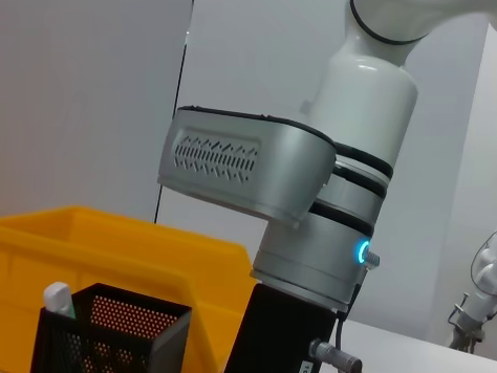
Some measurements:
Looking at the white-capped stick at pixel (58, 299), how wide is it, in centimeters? Roughly 1.7 cm.
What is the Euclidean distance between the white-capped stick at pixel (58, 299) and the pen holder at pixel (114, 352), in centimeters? Around 4.6 cm.
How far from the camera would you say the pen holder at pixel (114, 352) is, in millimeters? Maybe 364 mm.
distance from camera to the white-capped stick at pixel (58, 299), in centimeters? Around 37.5 cm.
